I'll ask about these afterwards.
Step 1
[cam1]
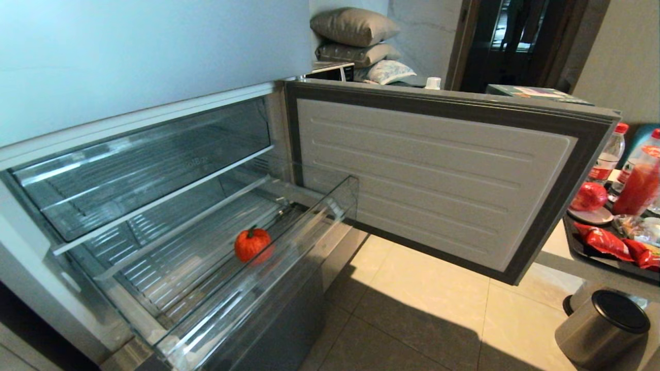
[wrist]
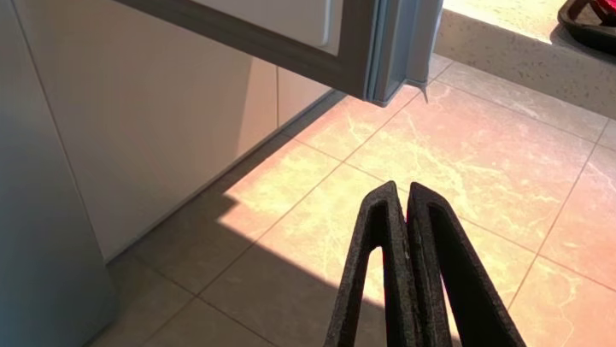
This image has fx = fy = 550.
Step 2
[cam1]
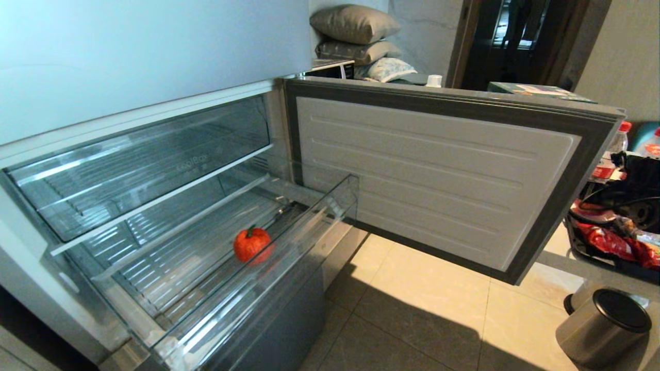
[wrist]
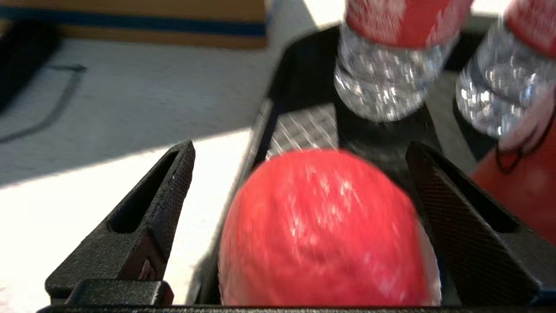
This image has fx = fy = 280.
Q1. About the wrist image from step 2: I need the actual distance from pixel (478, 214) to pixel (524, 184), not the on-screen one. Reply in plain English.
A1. It comes to 0.05m.

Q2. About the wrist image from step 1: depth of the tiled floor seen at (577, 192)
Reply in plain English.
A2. 1.54m or so.

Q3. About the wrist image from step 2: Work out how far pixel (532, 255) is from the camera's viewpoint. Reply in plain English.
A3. Somewhere near 0.07m.

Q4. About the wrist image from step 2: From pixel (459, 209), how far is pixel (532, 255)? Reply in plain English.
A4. Estimated: 0.02m.

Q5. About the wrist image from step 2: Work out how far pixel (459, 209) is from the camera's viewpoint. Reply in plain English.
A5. It's roughly 0.09m from the lens.

